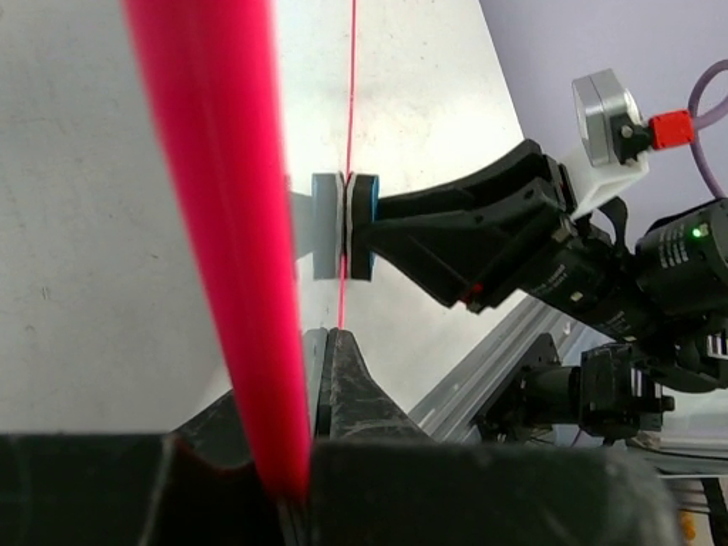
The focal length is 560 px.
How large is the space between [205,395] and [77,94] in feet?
0.627

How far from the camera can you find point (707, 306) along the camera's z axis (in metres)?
0.336

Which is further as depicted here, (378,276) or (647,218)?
(647,218)

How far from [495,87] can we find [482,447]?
746 mm

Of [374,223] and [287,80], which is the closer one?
[374,223]

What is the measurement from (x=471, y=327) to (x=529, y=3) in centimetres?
46.5

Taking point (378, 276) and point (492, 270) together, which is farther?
point (378, 276)

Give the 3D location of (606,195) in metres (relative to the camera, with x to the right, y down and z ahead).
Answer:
(0.137, -0.044, 0.322)

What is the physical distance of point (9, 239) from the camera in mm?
270

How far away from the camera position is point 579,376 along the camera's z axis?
577 mm

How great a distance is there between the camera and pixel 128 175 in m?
0.325

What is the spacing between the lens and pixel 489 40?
28.67 inches

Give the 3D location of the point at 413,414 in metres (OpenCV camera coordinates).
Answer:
(0.042, 0.123, 0.488)

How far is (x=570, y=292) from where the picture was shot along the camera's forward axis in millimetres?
364

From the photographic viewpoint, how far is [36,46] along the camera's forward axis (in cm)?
29.5

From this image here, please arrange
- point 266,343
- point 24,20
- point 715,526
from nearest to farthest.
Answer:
point 266,343 → point 24,20 → point 715,526

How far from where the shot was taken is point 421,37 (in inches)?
23.77

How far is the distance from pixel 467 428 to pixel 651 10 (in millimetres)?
548

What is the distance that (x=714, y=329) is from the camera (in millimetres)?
359

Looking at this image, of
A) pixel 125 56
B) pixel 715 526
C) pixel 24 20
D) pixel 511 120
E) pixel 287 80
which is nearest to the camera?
pixel 24 20

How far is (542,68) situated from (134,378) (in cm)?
69.2

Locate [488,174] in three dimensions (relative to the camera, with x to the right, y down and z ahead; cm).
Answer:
(8.0, -6.4, 36.7)

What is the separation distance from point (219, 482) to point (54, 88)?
32.4 cm
